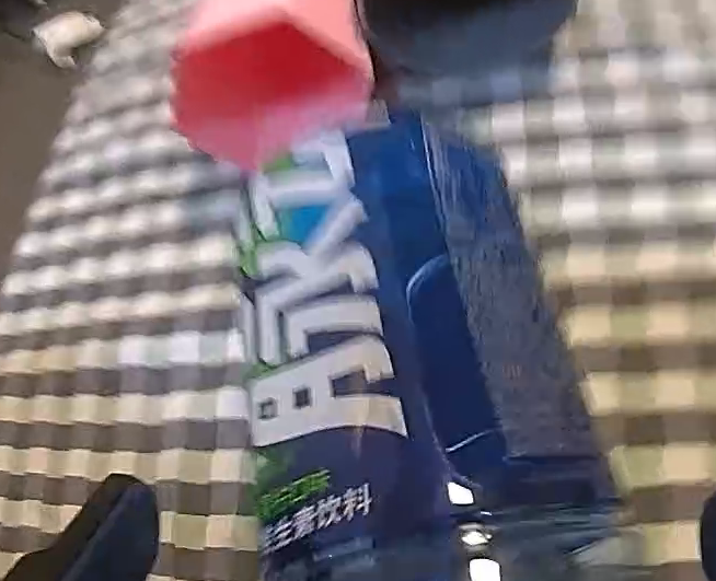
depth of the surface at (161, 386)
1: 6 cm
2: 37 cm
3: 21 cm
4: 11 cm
3
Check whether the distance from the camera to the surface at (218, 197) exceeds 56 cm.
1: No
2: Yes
1
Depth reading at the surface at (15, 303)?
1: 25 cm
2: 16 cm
1
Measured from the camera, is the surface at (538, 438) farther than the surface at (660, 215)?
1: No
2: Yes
1
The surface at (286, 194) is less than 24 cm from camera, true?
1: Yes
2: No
1
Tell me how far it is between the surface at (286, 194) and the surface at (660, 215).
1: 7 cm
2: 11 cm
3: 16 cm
2
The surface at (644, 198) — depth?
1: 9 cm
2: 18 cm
2
